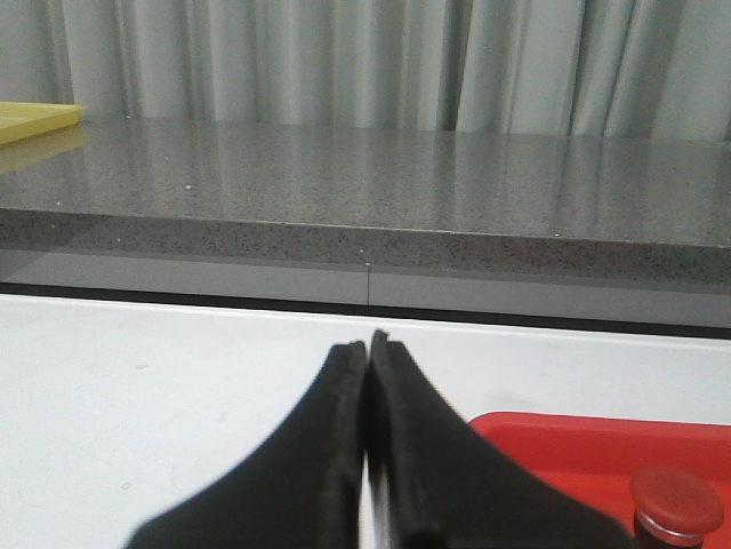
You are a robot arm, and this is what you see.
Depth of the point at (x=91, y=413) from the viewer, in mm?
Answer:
Roughly 422 millimeters from the viewpoint.
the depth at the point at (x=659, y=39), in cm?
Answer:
106.5 centimeters or so.
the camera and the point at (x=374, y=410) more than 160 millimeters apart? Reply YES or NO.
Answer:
NO.
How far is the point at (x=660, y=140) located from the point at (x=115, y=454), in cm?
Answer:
approx 103.9 centimeters
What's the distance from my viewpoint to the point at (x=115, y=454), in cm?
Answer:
It's roughly 38.2 centimeters from the lens.
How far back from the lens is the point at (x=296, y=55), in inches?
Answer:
Roughly 42.8 inches.
